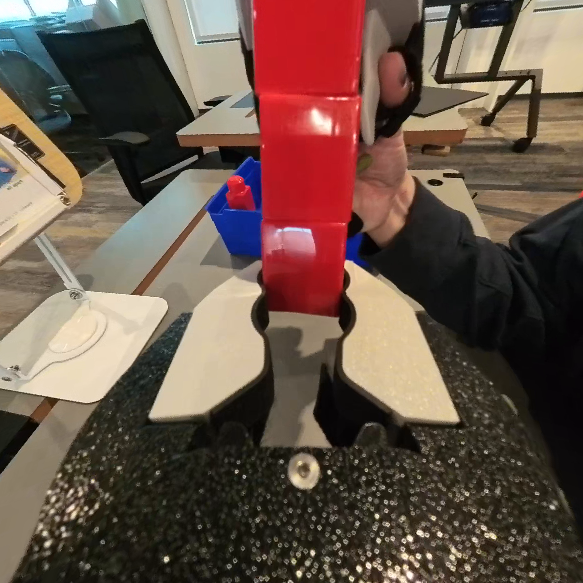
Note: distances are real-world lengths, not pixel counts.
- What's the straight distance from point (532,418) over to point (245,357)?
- About 0.35 metres
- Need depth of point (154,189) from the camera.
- About 1.23 metres
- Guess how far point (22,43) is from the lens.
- About 2.54 metres
